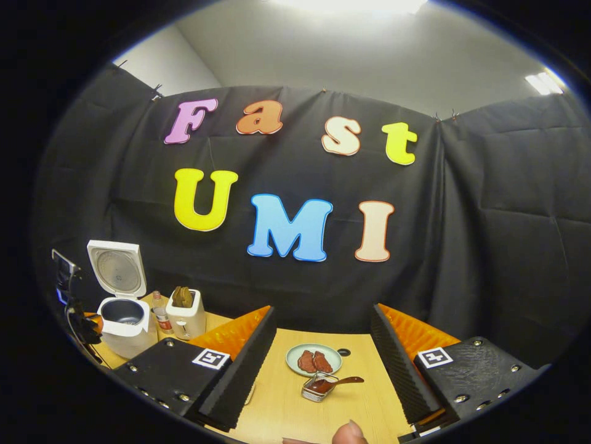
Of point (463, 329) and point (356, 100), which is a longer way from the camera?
Point (356, 100) is more distant.

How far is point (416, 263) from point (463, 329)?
Around 478 millimeters, point to point.

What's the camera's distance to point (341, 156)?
The camera is 871 millimeters from point (341, 156).

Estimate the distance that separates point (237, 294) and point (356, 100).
Estimated: 1307 millimeters.

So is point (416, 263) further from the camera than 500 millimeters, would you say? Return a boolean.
true

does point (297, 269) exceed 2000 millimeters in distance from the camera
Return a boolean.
false

